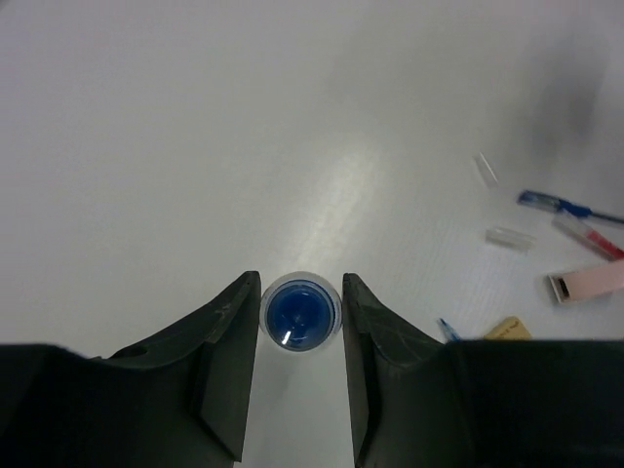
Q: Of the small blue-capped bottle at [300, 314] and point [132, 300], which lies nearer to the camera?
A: The small blue-capped bottle at [300, 314] is closer to the camera.
